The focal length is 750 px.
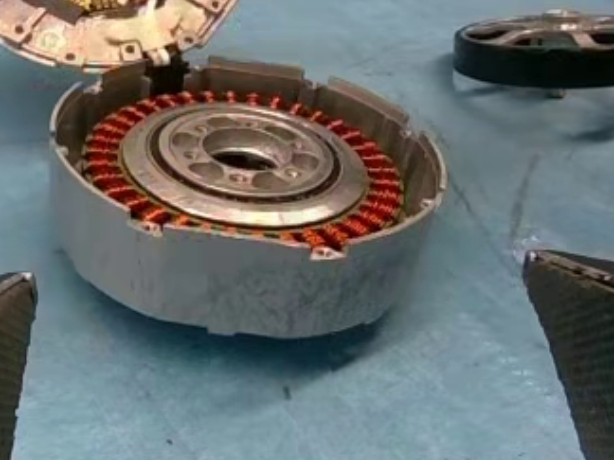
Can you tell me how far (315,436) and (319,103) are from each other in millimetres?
98

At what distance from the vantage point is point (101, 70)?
200 mm

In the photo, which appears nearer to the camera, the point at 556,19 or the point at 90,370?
the point at 90,370

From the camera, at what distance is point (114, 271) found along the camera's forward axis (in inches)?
6.19

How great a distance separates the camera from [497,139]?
11.02 inches

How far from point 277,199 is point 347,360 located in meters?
0.040

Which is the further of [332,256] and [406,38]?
[406,38]

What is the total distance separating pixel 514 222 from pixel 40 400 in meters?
0.151

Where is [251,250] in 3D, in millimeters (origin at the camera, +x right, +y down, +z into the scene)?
(-11, 4, 148)

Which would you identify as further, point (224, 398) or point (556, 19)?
point (556, 19)

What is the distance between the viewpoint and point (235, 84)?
21.6 centimetres

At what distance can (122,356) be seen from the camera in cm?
16.1

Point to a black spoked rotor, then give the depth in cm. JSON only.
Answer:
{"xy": [561, 48], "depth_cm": 28.3}

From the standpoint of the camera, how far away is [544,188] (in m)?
0.256

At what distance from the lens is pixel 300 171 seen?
0.182 meters

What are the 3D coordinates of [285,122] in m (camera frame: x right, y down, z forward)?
(-0.006, -0.029, 0.202)

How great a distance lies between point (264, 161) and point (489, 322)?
0.070 m

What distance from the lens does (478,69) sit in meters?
0.303
